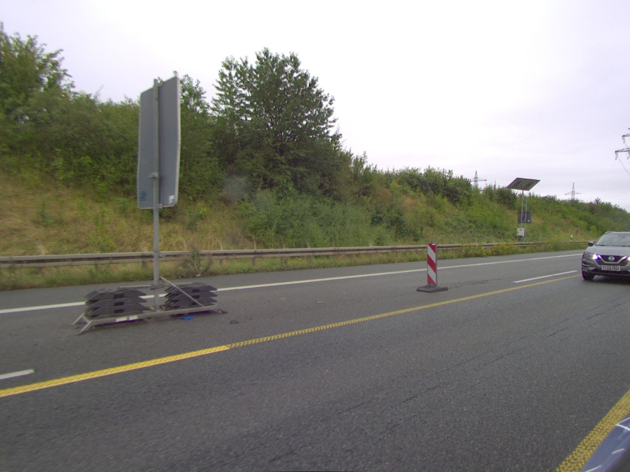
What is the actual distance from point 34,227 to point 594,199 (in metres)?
93.1

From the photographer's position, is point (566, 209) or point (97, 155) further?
point (566, 209)

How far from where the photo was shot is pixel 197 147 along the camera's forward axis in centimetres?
2192

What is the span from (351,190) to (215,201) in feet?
34.0

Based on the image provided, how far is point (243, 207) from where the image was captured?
20.3m

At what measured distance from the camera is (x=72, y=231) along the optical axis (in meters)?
14.8

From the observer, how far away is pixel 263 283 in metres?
10.8

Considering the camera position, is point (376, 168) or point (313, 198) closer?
point (313, 198)

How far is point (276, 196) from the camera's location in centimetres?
2153

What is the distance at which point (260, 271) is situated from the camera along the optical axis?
13933mm

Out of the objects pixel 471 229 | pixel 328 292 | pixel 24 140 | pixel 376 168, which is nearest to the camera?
pixel 328 292

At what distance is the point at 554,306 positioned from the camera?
777cm

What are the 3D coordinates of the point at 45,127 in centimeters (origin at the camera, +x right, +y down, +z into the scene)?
(-1145, -444, 1652)

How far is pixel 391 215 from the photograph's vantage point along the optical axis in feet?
87.7

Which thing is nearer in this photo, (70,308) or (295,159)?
(70,308)

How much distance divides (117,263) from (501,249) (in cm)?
2284

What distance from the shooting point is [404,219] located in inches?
1041

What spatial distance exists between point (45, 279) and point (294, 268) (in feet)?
25.9

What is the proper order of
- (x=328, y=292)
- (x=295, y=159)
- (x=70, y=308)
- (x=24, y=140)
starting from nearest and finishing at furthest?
1. (x=70, y=308)
2. (x=328, y=292)
3. (x=24, y=140)
4. (x=295, y=159)

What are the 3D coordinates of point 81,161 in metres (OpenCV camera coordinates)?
(-10.55, -3.25, 17.60)

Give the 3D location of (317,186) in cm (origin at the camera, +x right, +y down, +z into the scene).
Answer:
(14, -299, 2454)

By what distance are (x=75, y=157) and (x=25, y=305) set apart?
12.2 meters

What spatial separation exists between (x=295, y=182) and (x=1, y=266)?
56.2 feet
